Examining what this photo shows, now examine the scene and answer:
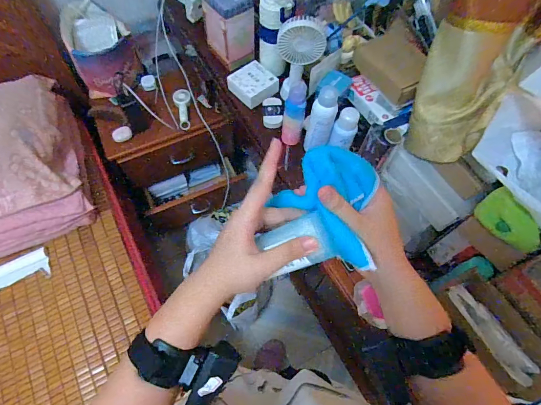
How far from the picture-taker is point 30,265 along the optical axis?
0.871 meters

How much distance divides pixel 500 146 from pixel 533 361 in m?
0.367

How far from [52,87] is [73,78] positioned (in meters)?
0.073

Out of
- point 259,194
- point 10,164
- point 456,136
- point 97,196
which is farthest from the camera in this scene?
point 97,196

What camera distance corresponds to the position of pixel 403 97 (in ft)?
2.260

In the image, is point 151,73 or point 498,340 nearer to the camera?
point 498,340

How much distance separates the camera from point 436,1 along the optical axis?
30.64 inches

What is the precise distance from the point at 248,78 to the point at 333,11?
257 mm

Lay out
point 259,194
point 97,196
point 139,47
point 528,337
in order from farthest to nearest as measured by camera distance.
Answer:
point 139,47 → point 97,196 → point 528,337 → point 259,194

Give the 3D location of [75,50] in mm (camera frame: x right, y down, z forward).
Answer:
(-627, -491, 1042)

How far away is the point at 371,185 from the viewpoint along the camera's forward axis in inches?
12.97

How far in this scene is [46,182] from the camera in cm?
83.1

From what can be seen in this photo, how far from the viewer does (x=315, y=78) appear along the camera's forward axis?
730mm

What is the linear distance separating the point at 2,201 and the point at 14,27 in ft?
1.795

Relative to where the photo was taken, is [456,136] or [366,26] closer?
[456,136]

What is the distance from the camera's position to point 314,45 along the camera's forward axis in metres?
0.713

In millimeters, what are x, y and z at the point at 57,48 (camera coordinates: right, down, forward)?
(-674, -488, 1020)

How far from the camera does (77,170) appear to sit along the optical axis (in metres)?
0.912

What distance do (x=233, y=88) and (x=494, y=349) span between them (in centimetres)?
75.6

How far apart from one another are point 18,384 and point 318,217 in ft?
2.881

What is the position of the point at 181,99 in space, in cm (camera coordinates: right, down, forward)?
(-30.6, -35.3, 112.9)

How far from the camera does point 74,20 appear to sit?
1.023 meters

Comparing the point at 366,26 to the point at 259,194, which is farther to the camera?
the point at 366,26
